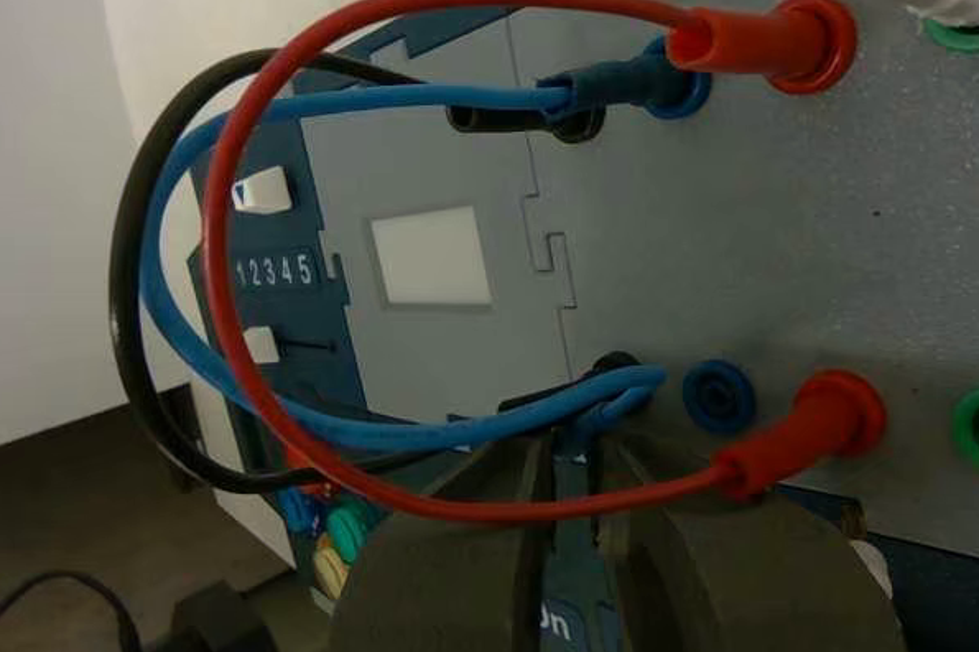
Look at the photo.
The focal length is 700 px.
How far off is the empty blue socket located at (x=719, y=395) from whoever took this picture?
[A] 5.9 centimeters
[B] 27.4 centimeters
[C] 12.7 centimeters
C

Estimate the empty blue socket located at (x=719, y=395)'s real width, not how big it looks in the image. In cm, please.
1.4 centimeters

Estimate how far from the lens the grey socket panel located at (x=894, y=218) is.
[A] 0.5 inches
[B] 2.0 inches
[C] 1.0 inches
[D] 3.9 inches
D

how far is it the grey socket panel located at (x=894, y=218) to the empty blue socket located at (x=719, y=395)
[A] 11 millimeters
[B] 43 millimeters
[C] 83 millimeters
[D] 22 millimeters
B

